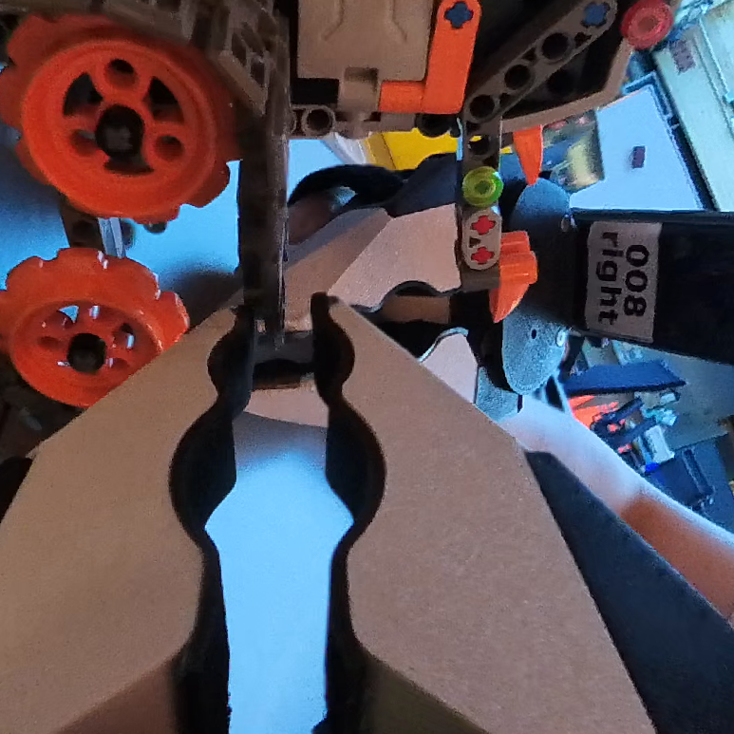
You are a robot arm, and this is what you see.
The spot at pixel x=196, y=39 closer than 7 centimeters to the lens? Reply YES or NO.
NO
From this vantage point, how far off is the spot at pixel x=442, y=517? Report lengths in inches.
~3.4 inches
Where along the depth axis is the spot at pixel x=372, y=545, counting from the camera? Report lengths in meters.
~0.083 meters
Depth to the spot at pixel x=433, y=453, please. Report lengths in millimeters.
~97 millimeters
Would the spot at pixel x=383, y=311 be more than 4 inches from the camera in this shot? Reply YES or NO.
YES
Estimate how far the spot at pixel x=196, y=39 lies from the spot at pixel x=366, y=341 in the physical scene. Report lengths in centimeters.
~4.9 centimeters
